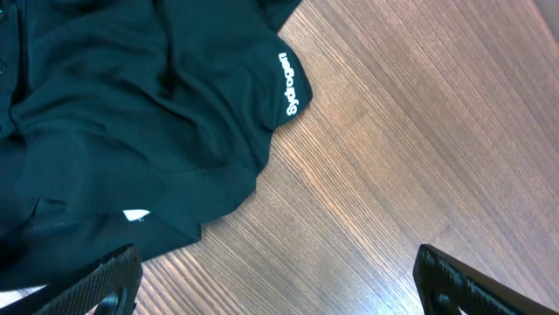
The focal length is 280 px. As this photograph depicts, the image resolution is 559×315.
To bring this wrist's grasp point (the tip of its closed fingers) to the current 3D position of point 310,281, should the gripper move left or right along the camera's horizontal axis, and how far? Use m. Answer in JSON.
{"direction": "right", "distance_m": 0.031}

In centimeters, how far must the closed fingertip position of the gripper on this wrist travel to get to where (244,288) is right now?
18.9

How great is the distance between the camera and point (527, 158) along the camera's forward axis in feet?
1.16

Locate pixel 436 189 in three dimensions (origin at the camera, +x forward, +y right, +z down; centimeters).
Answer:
(31.7, 17.5, 3.5)

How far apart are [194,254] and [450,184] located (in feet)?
0.94

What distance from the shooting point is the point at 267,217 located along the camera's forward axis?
26.7cm

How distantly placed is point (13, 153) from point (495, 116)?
47.7 cm

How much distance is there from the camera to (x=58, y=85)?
7.49 inches

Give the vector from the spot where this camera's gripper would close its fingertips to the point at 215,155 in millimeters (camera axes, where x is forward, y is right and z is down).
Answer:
(123, -49, -36)

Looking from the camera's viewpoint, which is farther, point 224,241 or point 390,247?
point 390,247

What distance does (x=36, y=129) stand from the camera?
0.20 meters

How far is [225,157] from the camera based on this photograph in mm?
224

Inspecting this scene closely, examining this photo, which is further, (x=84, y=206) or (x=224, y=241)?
(x=224, y=241)

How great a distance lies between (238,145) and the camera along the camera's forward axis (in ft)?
0.78

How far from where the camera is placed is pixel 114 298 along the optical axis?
0.08 metres

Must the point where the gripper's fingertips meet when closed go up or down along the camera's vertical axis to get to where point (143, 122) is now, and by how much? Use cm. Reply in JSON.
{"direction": "up", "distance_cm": 5.7}

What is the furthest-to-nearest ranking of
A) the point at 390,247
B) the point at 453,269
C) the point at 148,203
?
1. the point at 390,247
2. the point at 148,203
3. the point at 453,269

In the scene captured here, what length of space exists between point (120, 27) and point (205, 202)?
13.5 centimetres

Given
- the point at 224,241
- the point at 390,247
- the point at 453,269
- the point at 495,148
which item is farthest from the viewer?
the point at 495,148

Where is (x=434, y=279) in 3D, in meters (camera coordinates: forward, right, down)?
(0.083, 0.046, 0.036)

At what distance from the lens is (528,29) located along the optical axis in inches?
13.92

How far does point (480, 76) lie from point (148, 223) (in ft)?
1.29

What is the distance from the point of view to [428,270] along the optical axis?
87 mm

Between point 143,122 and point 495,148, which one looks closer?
point 143,122

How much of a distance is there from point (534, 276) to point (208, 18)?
0.47 meters

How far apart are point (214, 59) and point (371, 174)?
0.623 ft

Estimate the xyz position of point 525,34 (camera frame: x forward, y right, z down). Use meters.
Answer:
(0.352, 0.307, -0.155)
